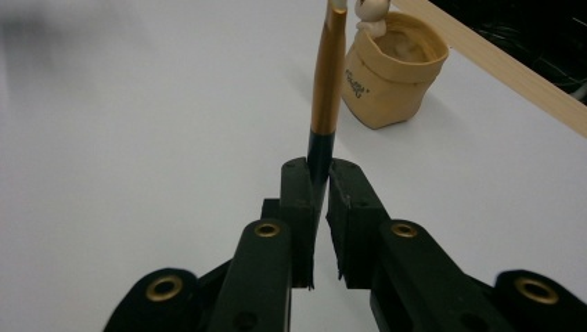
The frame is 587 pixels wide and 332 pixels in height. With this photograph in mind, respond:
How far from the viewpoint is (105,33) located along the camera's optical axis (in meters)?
0.342

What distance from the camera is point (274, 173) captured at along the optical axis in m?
0.249

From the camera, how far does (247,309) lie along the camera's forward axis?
49 mm

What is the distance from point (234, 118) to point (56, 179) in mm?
149

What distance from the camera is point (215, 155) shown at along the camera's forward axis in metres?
0.255

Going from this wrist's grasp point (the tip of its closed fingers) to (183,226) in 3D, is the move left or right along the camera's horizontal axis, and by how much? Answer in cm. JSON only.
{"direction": "left", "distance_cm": 8.8}

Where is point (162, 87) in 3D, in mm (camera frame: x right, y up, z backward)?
(-129, 79, -299)

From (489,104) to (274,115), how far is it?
9.00 inches

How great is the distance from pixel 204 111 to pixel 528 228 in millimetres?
292

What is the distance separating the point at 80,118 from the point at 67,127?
0.014m

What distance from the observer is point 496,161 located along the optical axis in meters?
0.272

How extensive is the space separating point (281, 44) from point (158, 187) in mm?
222

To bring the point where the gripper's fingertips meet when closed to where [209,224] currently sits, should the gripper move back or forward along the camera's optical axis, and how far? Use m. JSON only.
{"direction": "forward", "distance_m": 0.106}

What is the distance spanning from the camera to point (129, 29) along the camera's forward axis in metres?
0.351

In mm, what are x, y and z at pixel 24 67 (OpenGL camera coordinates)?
(-270, 100, -300)

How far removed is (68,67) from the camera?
306 mm

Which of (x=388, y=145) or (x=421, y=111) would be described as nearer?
(x=388, y=145)

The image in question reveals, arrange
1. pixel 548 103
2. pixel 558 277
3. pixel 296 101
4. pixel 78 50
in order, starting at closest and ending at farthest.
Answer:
1. pixel 558 277
2. pixel 296 101
3. pixel 78 50
4. pixel 548 103

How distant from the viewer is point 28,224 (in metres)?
0.208

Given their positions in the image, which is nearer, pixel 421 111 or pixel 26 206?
pixel 26 206

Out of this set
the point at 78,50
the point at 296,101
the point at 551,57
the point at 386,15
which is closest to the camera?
the point at 386,15

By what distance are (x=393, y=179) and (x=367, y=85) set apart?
0.083 metres

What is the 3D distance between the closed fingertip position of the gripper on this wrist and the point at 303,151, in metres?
0.154

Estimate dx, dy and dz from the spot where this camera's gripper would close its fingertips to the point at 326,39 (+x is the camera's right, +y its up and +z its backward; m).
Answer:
(-0.001, 0.037, 0.045)

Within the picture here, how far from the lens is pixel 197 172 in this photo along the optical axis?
0.244m

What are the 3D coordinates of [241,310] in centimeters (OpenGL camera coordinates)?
(-0.8, -2.3, -4.9)

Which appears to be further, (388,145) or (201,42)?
(201,42)
